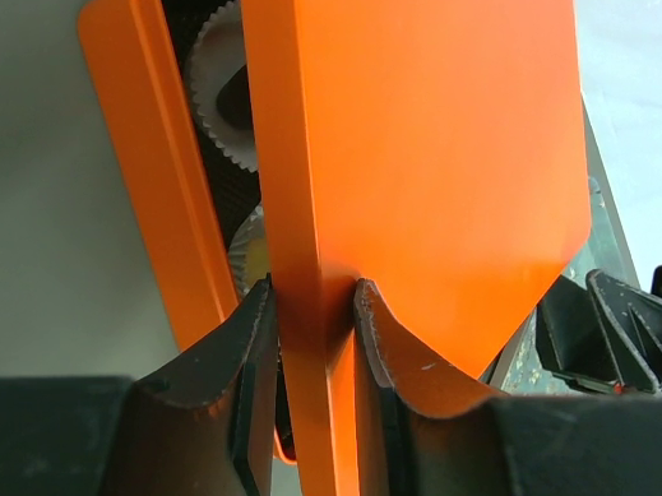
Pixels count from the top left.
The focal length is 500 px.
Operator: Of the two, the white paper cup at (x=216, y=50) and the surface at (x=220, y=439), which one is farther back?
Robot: the white paper cup at (x=216, y=50)
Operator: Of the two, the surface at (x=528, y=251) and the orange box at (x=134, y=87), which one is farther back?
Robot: the surface at (x=528, y=251)
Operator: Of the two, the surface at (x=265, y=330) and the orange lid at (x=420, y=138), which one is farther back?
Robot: the orange lid at (x=420, y=138)
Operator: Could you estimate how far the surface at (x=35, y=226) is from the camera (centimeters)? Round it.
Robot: approximately 18 cm
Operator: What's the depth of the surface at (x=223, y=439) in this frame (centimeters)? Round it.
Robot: approximately 6 cm
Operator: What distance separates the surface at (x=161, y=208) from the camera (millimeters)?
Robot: approximately 190 mm
